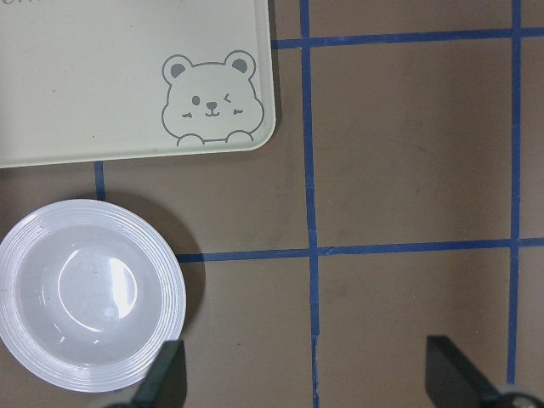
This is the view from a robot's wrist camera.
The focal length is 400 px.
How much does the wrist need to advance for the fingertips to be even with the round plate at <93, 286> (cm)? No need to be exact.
I'd say 30 cm.
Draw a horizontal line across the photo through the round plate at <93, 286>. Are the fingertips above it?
No.
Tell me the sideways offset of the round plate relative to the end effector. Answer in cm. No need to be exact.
About 23 cm to the left.
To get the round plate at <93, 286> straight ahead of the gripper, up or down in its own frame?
In the gripper's own frame, pointing straight at the round plate at <93, 286> requires the gripper to move down.
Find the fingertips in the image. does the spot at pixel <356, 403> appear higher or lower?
The spot at pixel <356, 403> is lower in the image.
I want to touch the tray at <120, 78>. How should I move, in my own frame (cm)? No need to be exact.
It needs 19 cm to the left, 17 cm up and 30 cm forward.
